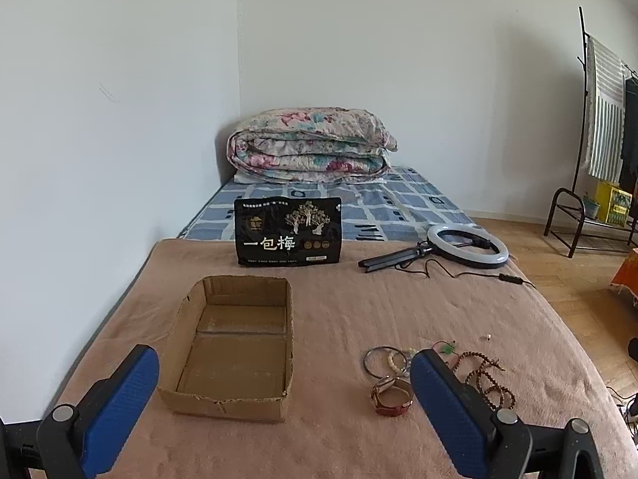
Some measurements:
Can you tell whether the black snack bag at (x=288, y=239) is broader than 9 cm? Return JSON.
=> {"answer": true}
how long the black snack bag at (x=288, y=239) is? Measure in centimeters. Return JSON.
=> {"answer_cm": 23.2}
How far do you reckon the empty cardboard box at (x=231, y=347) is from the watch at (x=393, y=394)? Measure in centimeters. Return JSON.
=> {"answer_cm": 25.6}
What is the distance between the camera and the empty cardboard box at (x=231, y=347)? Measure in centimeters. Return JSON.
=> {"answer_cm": 46.9}
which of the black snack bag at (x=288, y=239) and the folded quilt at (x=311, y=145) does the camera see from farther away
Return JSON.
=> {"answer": "folded quilt"}
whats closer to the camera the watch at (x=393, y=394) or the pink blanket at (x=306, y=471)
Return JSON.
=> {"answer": "pink blanket"}
